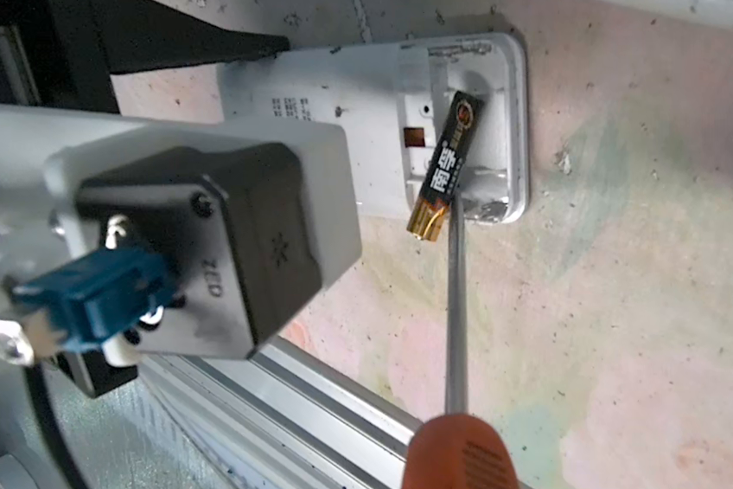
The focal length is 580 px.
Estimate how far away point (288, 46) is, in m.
0.215
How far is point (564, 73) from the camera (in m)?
0.168
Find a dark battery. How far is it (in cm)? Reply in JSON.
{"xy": [462, 121], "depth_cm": 17.9}
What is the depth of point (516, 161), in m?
0.183
